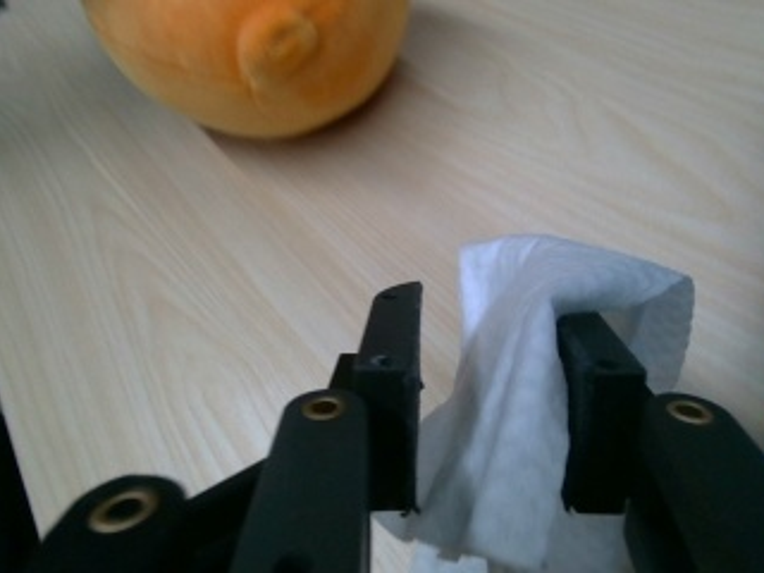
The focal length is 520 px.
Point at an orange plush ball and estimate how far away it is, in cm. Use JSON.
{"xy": [266, 65], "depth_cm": 18.9}
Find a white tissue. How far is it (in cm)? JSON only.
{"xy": [493, 438], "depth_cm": 7.8}
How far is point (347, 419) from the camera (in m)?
0.066
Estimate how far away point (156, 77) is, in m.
0.204
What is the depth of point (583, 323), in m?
0.086
